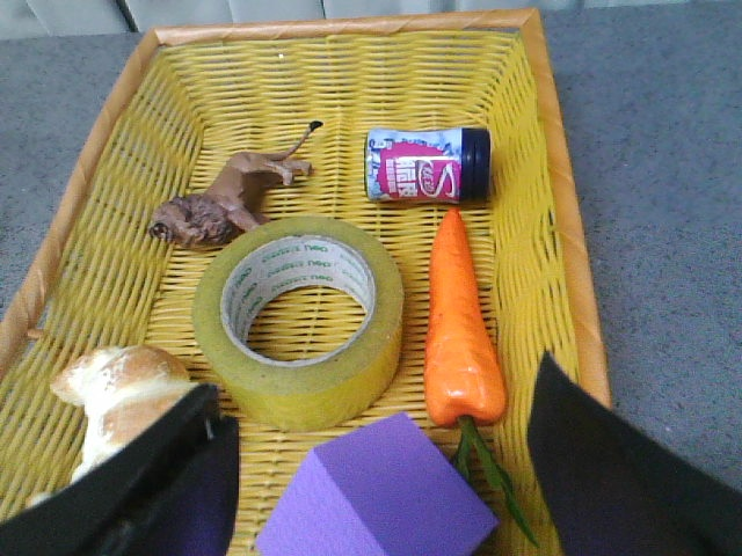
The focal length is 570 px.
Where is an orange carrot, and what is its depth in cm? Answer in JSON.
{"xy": [465, 382], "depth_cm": 27.4}
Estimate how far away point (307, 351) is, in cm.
33.9
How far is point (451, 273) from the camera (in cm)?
32.5
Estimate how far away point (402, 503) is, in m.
0.212
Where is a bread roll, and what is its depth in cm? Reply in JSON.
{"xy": [124, 387], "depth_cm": 27.5}
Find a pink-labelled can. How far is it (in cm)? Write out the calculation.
Location: (442, 165)
Edge pixels: (365, 165), (489, 165)
Apparent size = 489 - 365 = 124 px
Actual size ≈ 7.6 cm
Depth = focal length * actual size / apparent size = 570 * 7.6 / 124 = 34.9 cm
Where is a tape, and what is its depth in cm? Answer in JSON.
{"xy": [303, 394], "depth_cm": 26.7}
